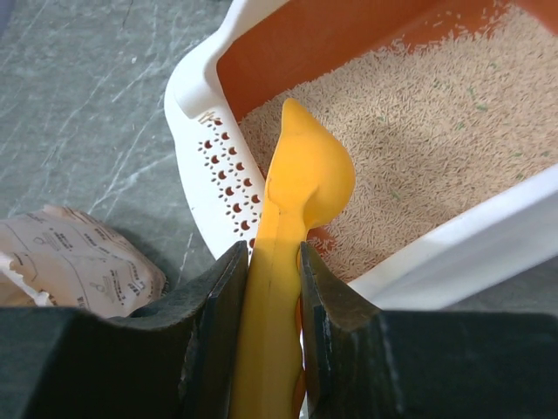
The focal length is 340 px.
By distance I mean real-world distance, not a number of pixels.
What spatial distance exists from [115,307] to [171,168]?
0.640 ft

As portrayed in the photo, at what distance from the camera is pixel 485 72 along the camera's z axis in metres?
0.33

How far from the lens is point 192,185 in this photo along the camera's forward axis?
0.29 m

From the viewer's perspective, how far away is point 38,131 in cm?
53.2

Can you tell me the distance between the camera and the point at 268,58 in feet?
1.06

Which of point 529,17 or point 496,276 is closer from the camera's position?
point 496,276

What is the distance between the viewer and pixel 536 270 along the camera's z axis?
293 mm

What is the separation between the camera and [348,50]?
1.190 feet

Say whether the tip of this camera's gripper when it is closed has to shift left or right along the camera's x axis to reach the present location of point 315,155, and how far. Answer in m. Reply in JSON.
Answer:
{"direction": "right", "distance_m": 0.021}

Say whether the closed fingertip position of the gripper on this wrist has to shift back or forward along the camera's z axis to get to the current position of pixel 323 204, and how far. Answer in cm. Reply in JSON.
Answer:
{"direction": "forward", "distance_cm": 3.1}

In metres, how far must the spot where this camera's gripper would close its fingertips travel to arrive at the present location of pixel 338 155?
0.07

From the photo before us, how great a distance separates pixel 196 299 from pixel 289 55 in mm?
302

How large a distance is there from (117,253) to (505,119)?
39.3 cm

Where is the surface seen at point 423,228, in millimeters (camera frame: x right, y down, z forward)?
(128, 19, 317)

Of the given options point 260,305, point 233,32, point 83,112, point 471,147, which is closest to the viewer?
point 260,305

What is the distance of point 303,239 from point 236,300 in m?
0.05

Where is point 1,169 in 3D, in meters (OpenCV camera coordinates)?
(-0.455, -0.061, 0.542)

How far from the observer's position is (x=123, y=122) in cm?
47.9

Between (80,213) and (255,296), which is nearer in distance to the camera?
(255,296)

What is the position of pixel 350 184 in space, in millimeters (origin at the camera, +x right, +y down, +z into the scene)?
(36, -13, 194)

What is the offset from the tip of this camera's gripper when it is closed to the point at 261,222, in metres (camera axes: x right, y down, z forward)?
(-0.006, -0.012, 0.008)

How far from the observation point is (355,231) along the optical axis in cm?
34.5

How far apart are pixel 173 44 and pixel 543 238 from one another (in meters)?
0.49

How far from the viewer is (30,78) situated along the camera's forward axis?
566 millimetres

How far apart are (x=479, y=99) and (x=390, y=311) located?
35.6 cm

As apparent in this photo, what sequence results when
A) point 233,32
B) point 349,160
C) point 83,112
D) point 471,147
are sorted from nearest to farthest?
point 349,160
point 233,32
point 471,147
point 83,112
